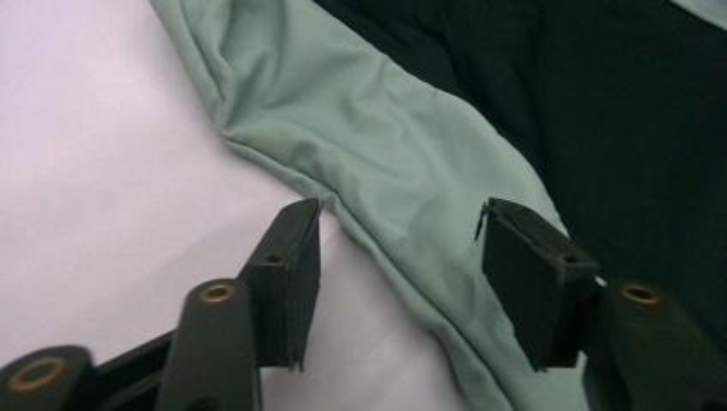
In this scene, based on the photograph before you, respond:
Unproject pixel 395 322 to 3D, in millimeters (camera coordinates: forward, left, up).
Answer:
(116, -10, -37)

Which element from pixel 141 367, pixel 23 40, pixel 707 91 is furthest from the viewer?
pixel 707 91

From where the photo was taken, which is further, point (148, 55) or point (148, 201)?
point (148, 55)

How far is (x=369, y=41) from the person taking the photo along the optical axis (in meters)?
0.149

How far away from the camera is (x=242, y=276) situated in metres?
0.069

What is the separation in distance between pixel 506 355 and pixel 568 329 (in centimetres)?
2.4

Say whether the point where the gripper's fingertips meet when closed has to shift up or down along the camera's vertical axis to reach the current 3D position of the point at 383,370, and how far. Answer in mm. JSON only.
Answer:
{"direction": "down", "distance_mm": 41}

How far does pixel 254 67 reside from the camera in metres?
0.141

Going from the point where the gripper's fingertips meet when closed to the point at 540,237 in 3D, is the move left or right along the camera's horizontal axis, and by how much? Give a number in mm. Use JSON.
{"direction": "right", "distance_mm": 27}

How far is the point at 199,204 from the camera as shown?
123 millimetres

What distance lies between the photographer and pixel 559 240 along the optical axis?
0.247ft

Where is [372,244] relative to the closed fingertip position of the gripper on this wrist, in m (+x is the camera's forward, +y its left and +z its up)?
(0.006, 0.007, -0.005)

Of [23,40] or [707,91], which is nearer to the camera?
[23,40]

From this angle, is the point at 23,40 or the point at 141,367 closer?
the point at 141,367

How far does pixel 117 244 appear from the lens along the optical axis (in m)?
0.113

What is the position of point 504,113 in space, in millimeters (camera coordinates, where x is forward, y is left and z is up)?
(153, -58, 38)

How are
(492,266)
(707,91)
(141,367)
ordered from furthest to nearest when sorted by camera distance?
1. (707,91)
2. (492,266)
3. (141,367)

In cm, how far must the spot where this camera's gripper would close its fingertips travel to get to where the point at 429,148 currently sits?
4.0

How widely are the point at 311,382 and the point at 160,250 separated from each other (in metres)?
0.061

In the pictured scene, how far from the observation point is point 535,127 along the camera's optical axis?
0.506ft

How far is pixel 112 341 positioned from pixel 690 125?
0.244 meters

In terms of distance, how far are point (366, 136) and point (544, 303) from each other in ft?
0.284

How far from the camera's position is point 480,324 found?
9.3 centimetres

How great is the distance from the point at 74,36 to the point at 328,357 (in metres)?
0.156

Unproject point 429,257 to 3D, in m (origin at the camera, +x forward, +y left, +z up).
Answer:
(0.114, -0.020, -0.016)

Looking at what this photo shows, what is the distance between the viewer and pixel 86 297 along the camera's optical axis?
105 mm

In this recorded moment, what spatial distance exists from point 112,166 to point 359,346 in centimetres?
10.0
